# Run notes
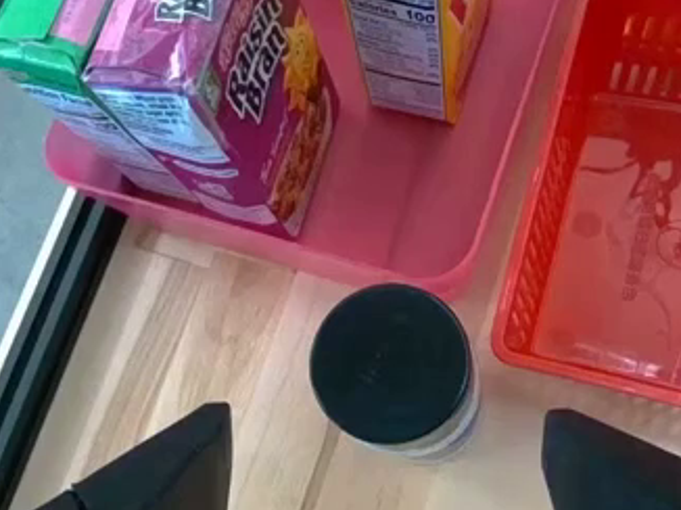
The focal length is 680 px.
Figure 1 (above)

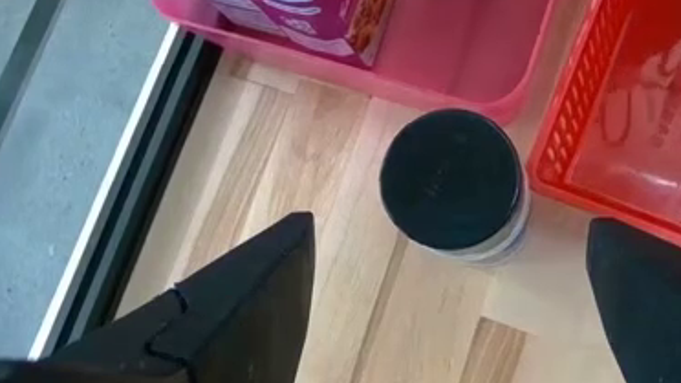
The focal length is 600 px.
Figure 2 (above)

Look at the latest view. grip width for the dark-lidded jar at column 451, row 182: 0.046 m
